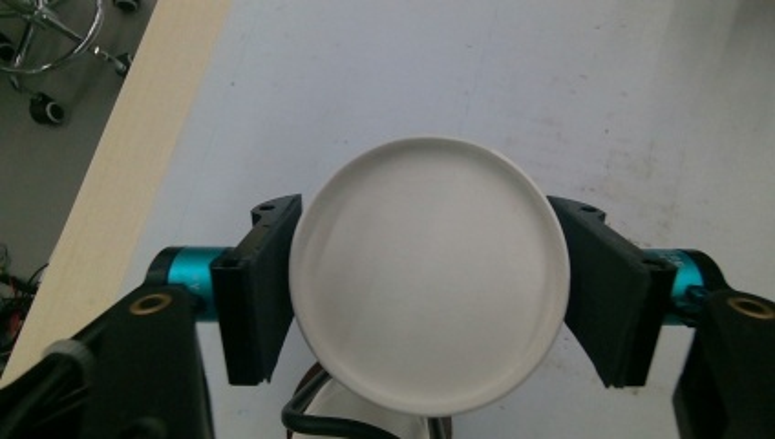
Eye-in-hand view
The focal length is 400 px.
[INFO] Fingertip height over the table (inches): 6.6
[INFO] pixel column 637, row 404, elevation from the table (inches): 0.0
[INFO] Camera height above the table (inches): 11.1
